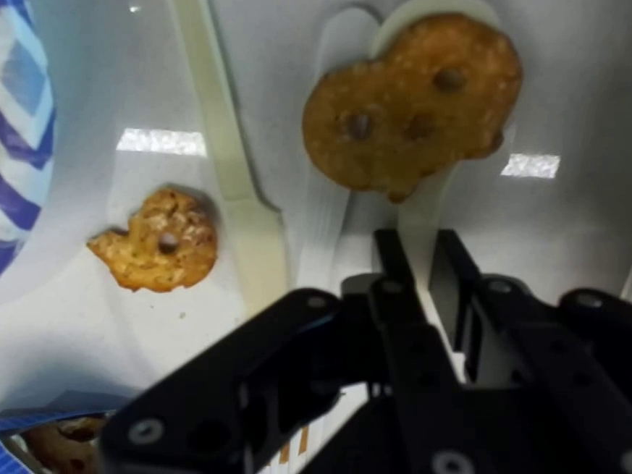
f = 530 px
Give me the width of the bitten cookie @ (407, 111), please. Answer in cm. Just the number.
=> 3.6
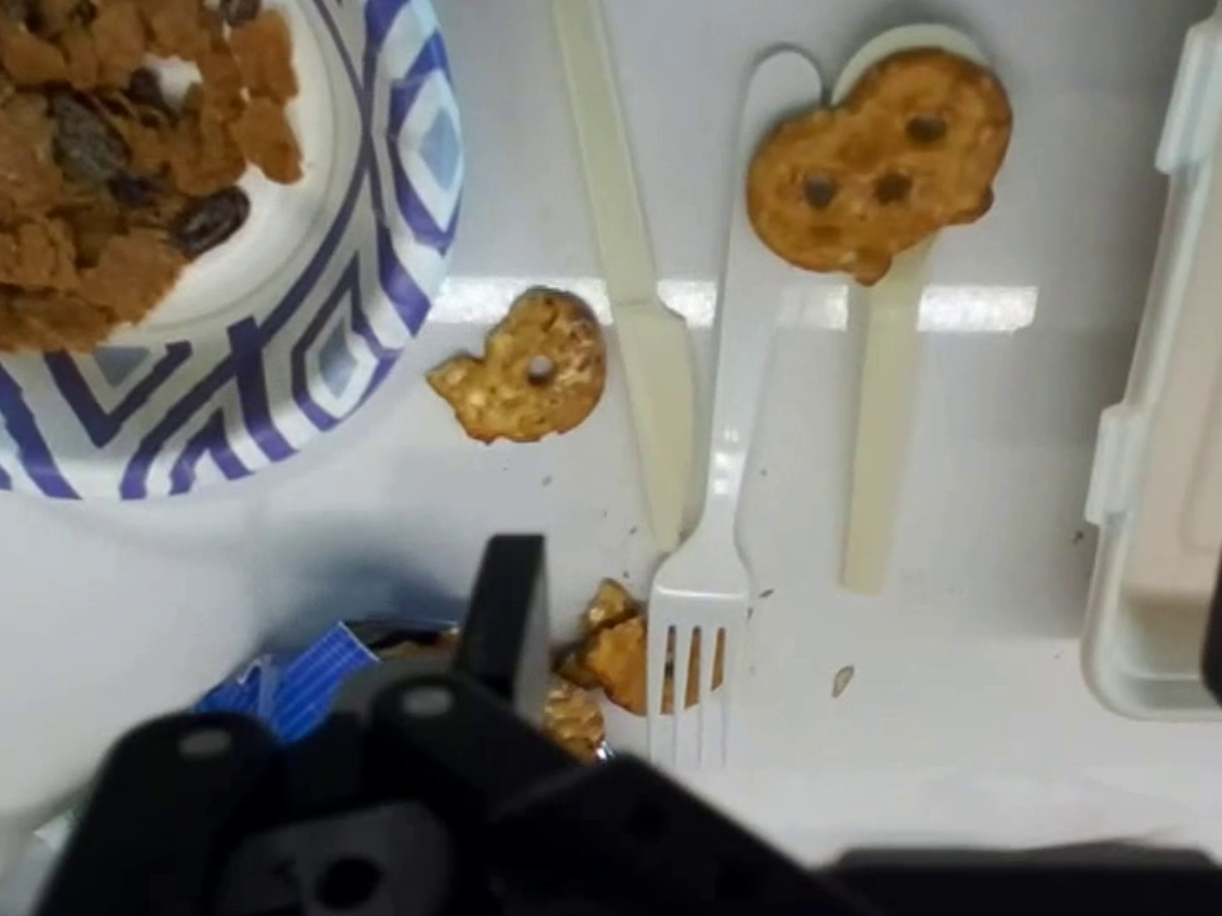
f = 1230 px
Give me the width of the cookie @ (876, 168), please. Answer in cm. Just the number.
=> 3.6
